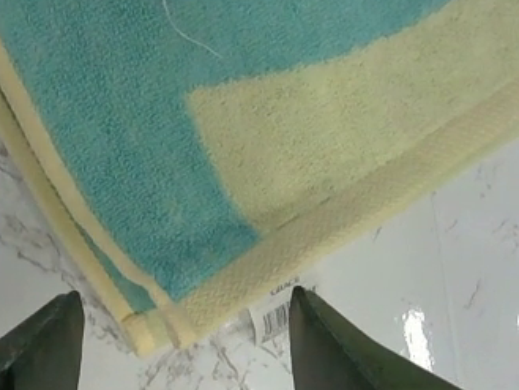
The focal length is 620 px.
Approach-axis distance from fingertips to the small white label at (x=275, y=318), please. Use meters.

0.040 meters

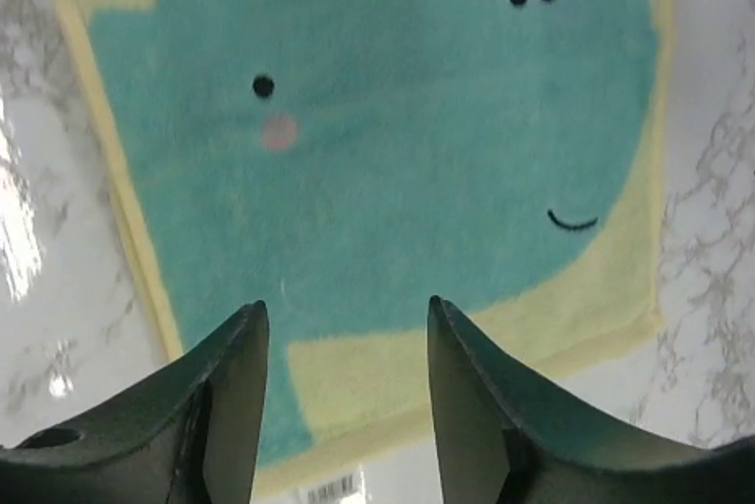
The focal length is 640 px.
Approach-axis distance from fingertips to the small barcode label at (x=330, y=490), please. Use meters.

0.025 meters

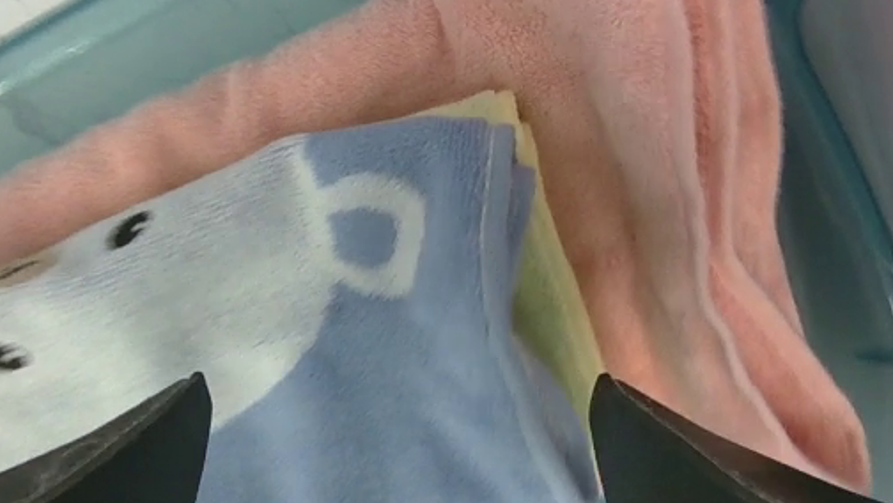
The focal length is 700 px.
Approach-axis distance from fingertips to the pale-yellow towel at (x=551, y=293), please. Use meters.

0.051 meters

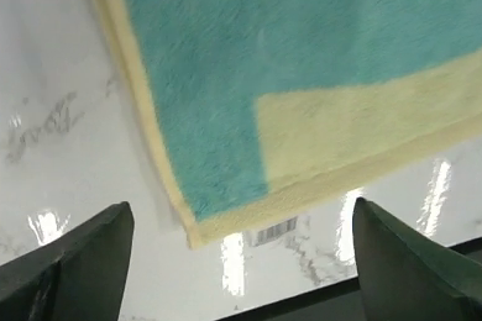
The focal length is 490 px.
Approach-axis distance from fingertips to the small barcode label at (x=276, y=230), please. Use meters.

0.057 meters

